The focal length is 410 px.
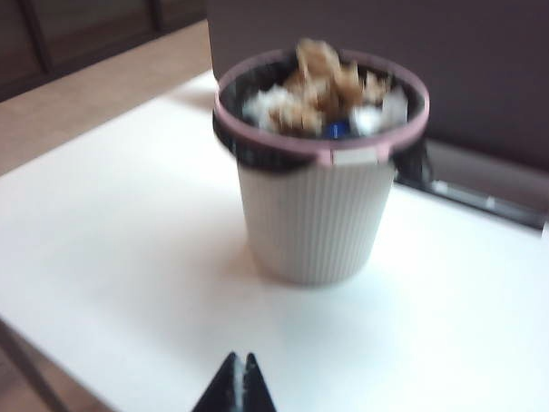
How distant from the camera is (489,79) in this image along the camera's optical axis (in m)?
0.692

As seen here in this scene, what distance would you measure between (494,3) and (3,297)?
83.8 centimetres

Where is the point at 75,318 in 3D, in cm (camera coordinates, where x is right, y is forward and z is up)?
(-26.2, 55.2, -14.9)

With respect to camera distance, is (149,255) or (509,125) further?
(509,125)

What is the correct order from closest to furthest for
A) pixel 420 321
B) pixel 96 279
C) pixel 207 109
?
pixel 420 321 → pixel 96 279 → pixel 207 109

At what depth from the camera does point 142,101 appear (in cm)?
276.9

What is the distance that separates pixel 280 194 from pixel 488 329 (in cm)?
32.5

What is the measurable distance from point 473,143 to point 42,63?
315.6cm

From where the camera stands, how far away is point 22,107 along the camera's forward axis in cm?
271.4

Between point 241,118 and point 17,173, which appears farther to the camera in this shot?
point 17,173

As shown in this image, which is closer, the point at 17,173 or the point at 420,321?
the point at 420,321

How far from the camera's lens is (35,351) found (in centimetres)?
52.2

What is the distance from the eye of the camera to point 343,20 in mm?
774

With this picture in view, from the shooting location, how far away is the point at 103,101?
9.104 feet

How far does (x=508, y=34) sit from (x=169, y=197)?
0.618m

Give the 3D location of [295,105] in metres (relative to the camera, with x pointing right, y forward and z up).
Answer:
(0.024, 0.472, 0.115)

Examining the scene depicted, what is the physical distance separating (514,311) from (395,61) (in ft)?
1.545

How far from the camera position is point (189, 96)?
1.058m

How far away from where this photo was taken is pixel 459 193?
2.434 ft

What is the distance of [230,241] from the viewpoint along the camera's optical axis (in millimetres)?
658

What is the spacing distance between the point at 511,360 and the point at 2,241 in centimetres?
74.8

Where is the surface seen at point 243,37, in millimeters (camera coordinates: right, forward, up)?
(-69, 923, 378)

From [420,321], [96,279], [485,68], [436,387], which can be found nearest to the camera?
[436,387]
